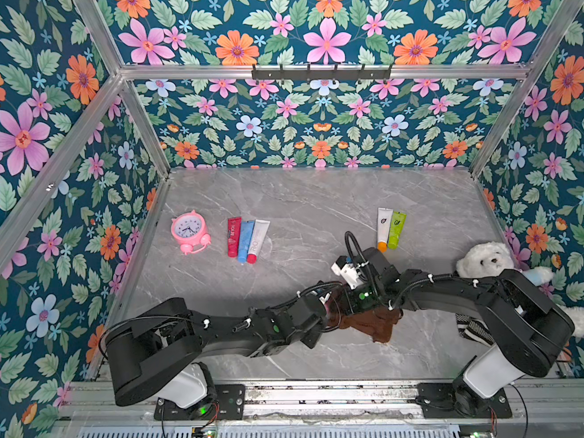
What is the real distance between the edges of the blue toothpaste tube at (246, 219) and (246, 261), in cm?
14.7
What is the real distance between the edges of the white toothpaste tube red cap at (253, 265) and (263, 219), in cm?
15.7
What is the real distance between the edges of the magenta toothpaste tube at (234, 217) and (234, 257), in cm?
14.3
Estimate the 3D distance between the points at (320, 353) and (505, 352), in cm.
46.0
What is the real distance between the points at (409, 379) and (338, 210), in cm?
52.5
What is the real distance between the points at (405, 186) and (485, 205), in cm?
30.2
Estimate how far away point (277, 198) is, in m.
1.141
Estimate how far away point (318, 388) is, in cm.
77.8
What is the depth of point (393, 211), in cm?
109.1
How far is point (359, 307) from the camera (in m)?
0.788
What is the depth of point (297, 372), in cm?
80.0
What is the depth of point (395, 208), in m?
1.104
